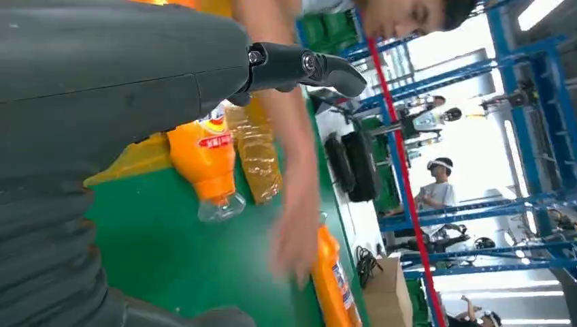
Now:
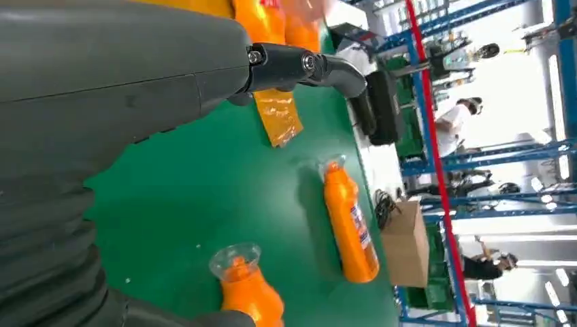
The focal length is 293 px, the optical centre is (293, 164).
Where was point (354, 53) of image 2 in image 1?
[333, 115]
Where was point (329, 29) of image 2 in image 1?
[309, 94]
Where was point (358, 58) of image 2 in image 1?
[336, 120]
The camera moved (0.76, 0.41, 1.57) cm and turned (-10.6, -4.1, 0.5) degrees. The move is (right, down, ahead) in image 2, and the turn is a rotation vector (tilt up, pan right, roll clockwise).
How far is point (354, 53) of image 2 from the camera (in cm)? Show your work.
In image 1: (333, 115)
Lens distortion: small
Corrected for the turn = (333, 115) rotated by (10.6, 4.1, -0.5) degrees = (357, 55)
Parallax in x = 357 - 354 = 3 px, too small to triangulate
Estimated depth ≈ 95.1 cm
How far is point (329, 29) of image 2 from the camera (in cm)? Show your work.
In image 1: (309, 94)
Lens distortion: small
Corrected for the turn = (309, 94) rotated by (10.6, 4.1, -0.5) degrees = (331, 32)
Parallax in y = 32 - 29 = 3 px, too small to triangulate
Estimated depth ≈ 79.7 cm
